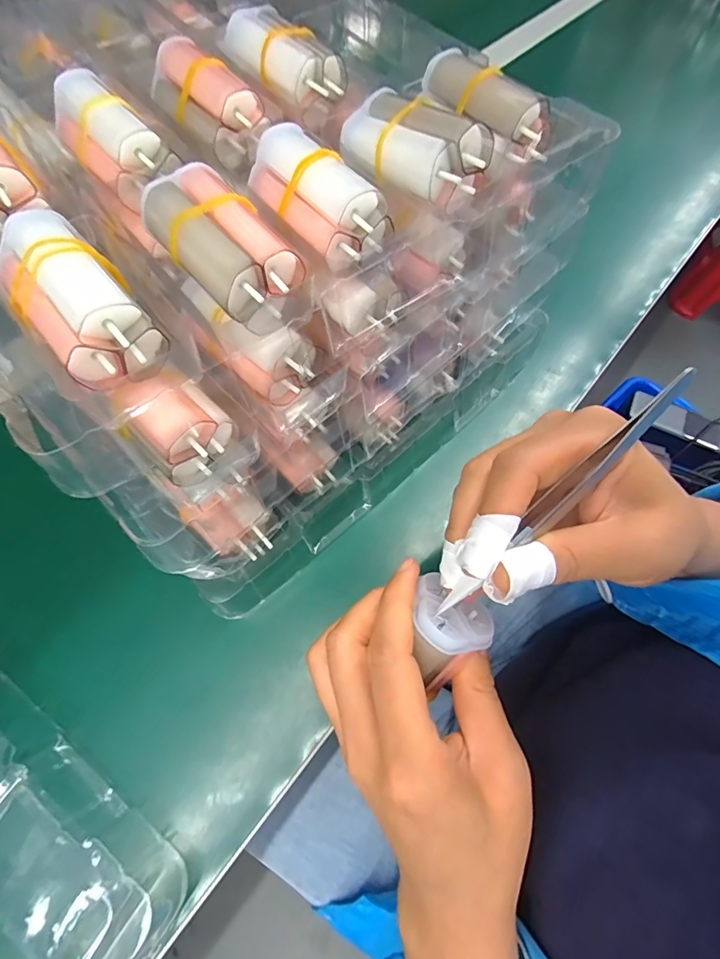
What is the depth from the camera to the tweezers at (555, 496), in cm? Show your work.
Edges: (438, 612), (692, 378)
True size across the line of sight: about 12.8 cm
Size in the image = sqrt((692 - 438)^2 + (612 - 378)^2) = 345 px
Focal length: about 440 px
Distance = focal length * true size / size in the image = 440 * 12.8 / 345 = 16.3 cm
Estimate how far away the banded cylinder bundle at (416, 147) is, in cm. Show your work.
Edges: (341, 128), (474, 192)
True size across the line of sight: about 6.3 cm
Size in the image = sqrt((474 - 341)^2 + (192 - 128)^2) = 148 px
Distance = focal length * true size / size in the image = 440 * 6.3 / 148 = 18.7 cm
